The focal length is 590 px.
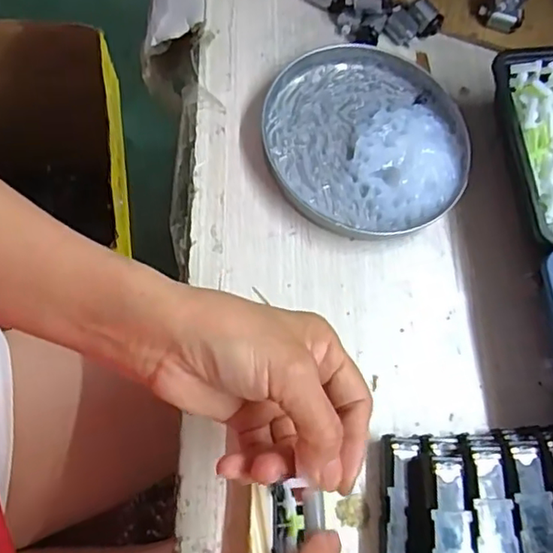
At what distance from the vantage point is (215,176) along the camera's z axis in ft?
1.278

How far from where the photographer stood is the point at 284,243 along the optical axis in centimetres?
38.5

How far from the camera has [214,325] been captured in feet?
0.766

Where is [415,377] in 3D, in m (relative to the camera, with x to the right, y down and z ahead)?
(0.088, 0.064, 0.370)

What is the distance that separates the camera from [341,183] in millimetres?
404

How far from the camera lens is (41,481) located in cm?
44.5

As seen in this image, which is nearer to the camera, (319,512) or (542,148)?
(319,512)

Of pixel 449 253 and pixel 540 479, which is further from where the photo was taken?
pixel 449 253

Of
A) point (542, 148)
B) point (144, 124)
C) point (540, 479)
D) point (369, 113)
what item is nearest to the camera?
point (540, 479)

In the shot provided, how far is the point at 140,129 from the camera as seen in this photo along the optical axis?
3.798 ft

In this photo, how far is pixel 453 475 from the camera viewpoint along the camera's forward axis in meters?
0.316

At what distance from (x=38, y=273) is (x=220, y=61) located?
0.761 feet

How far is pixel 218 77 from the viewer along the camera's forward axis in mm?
415

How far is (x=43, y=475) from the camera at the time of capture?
17.54 inches

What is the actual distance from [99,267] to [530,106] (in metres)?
0.290

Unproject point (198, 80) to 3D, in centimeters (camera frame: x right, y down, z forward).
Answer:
(-5.4, -13.7, 41.0)

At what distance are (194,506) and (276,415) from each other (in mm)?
88

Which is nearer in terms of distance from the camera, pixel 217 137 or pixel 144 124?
pixel 217 137

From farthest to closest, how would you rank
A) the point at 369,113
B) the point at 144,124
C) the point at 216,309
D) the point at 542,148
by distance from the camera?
the point at 144,124, the point at 369,113, the point at 542,148, the point at 216,309

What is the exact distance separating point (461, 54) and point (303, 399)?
345 millimetres

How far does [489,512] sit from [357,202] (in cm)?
20.5

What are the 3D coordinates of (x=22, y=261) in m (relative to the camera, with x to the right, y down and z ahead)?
(-0.112, -0.007, 0.258)

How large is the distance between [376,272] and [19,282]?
0.724 feet
